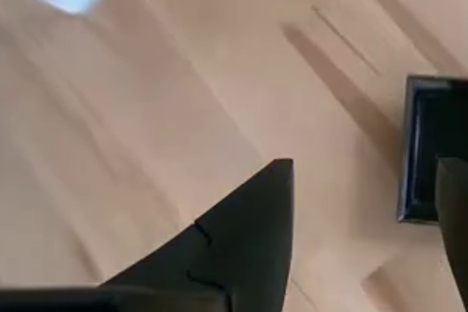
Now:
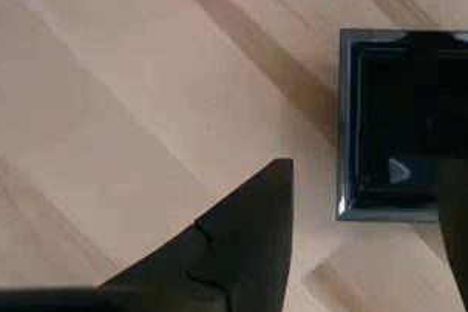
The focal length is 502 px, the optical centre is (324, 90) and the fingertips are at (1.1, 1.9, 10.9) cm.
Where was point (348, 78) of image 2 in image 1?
[410, 114]
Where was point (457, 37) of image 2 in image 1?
out of view
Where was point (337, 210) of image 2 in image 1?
[395, 222]
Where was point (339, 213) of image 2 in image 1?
[396, 225]
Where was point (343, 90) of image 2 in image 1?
[406, 124]
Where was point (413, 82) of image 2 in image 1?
[461, 119]
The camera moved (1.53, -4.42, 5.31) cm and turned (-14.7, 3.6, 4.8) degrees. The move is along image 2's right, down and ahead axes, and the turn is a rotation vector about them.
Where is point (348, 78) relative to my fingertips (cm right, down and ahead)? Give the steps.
In image 1: (410, 114)
Lens distortion: small
Corrected for the turn = (410, 114) rotated by (14.7, -3.6, -4.8) degrees = (376, -22)
Shift in y = -22 - 78 = -100 px
Pixels from centre = -22 - 90 = -112 px
Depth = (focal length * move down - pixels from centre * move ahead) / shift = (502 * (-4.42) - (-112) * 5.31) / (-100) = (-2218.84 - (-594.72)) / (-100) = -1624.12 / (-100) = 16.2 cm
Right of the camera = (x - centre x) * depth / focal length = (348 - 324) * 16.2 / 502 = 0.8 cm
Down from the camera = (y - centre y) * depth / focal length = (78 - 90) * 16.2 / 502 = -0.4 cm
From the fingertips = (right, down, depth) - fingertips = (0.8, -0.4, 16.2) - (1.1, 1.9, 10.9) = (-0.3, -2.3, 5.3) cm
Would the fingertips close on that exact spot? no
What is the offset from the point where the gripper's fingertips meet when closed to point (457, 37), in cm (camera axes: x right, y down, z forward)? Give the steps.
In image 1: out of view, so can't triangulate
Estimated depth: about 15.6 cm
Right of the camera = (x - centre x) * depth / focal length = (457 - 324) * 15.6 / 502 = 4.1 cm
Down from the camera = (y - centre y) * depth / focal length = (37 - 90) * 15.6 / 502 = -1.6 cm
From the fingertips = (right, down, depth) - fingertips = (4.1, -1.6, 15.6) - (1.1, 1.9, 10.9) = (3.0, -3.5, 4.7) cm
Would the fingertips close on that exact spot? no
